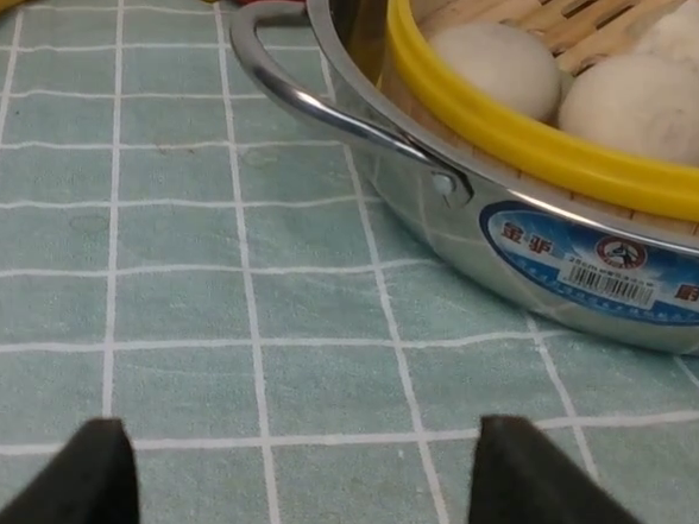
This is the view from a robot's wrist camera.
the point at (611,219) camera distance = 28.8 centimetres.
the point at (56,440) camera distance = 29.0 centimetres.
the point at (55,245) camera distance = 35.1 centimetres.
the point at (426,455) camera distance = 30.0 centimetres.
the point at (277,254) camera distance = 35.9 centimetres.
